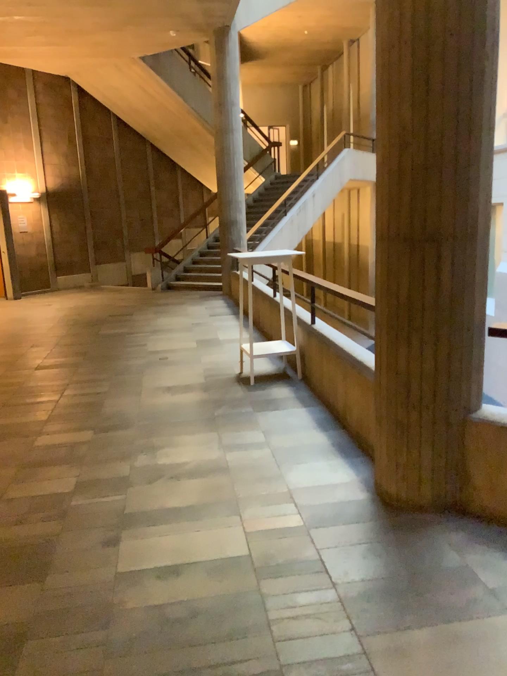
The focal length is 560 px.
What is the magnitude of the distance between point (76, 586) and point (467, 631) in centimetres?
156

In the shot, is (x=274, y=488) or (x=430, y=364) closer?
(x=430, y=364)

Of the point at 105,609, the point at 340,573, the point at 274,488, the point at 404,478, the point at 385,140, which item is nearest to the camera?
the point at 105,609

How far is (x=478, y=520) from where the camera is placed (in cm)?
276

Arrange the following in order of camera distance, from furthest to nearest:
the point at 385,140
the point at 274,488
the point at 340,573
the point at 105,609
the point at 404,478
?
the point at 274,488 → the point at 404,478 → the point at 385,140 → the point at 340,573 → the point at 105,609

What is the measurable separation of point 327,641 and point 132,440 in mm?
2211

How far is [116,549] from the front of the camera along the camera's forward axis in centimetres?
261

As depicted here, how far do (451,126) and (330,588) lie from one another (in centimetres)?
204

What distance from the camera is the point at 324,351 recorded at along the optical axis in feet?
14.5

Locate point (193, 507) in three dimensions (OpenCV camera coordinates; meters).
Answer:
(-0.32, 0.94, 2.98)

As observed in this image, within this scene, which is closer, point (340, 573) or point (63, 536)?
point (340, 573)

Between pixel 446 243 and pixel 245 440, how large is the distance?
1954 millimetres

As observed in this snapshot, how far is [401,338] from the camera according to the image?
2.73 m

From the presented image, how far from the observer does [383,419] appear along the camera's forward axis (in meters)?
2.95

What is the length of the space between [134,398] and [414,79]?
10.9 ft

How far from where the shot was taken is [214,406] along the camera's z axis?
4520 mm

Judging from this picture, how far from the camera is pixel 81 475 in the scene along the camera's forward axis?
3.39 m

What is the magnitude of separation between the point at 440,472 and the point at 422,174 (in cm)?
146

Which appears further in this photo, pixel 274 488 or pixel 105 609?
pixel 274 488

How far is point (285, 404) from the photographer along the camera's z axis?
4551mm

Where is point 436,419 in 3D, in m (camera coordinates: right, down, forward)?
(0.90, 0.44, 2.75)

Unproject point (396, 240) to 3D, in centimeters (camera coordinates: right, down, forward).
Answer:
(68, -43, 265)

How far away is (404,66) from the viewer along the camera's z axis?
2.50 meters
